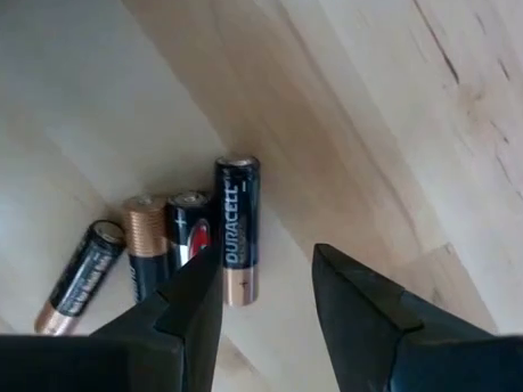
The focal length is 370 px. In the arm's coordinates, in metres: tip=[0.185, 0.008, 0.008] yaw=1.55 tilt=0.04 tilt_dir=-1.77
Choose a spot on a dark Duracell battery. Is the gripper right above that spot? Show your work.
Dark Duracell battery: at (237, 168)
Spot straight below the gripper: (262, 250)
Error right in the picture ≈ -0.009 m
Error up in the picture ≈ 0.028 m
Picture right, in the arm's axes = (cos(yaw), sin(yaw)) = (cos(1.55), sin(1.55)) = (0.021, 1.000)
Picture up, in the arm's axes = (-sin(yaw), cos(yaw)) = (-1.000, 0.021)
Move = error right · picture right + error up · picture up = -0.009 · (0.021, 1.000) + 0.028 · (-1.000, 0.021) = (-0.028, -0.008) m
New position = tip + move = (0.185, 0.008) + (-0.028, -0.008) = (0.157, 0.000) m
Distance to move = √((-0.028)² + (-0.008)²) = 0.029 m
Lined up (within 0.02 m)? 0.029 ≥ 0.02, so no
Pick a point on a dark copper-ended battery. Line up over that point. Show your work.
Dark copper-ended battery: at (100, 248)
Spot straight below the gripper: (262, 250)
Error right in the picture ≈ -0.051 m
Error up in the picture ≈ 0.001 m
Picture right, in the arm's axes = (cos(yaw), sin(yaw)) = (cos(1.55), sin(1.55)) = (0.021, 1.000)
Picture up, in the arm's axes = (-sin(yaw), cos(yaw)) = (-1.000, 0.021)
Move = error right · picture right + error up · picture up = -0.051 · (0.021, 1.000) + 0.001 · (-1.000, 0.021) = (-0.002, -0.051) m
New position = tip + move = (0.185, 0.008) + (-0.002, -0.051) = (0.183, -0.043) m
Distance to move = √((-0.002)² + (-0.051)²) = 0.051 m
Lined up already (within 0.02 m)? 0.051 ≥ 0.02, so no
